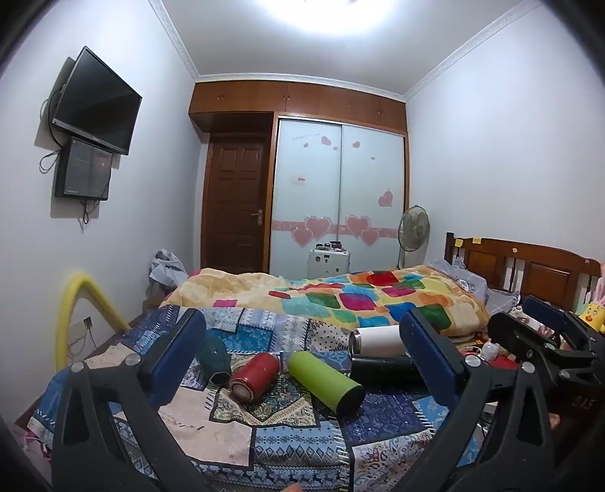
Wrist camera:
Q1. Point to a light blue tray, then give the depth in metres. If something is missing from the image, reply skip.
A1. skip

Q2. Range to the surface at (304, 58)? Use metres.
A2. about 1.78 m

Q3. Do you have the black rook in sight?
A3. no

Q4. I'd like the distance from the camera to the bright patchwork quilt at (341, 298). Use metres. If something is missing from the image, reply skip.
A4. about 1.01 m

